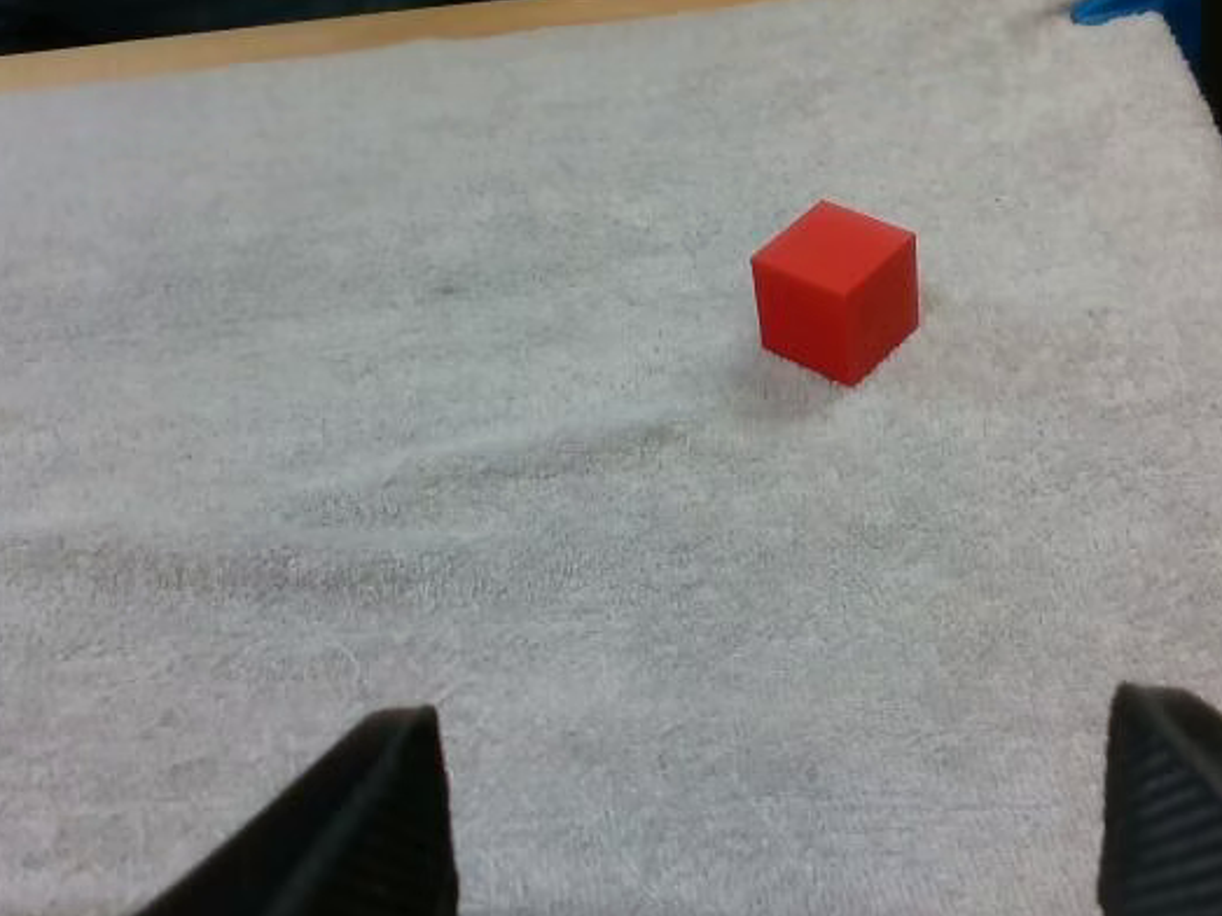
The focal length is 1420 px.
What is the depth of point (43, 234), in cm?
60.4
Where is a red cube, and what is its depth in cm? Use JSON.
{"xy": [835, 281], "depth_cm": 45.2}
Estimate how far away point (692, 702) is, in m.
0.392
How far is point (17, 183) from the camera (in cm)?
63.7
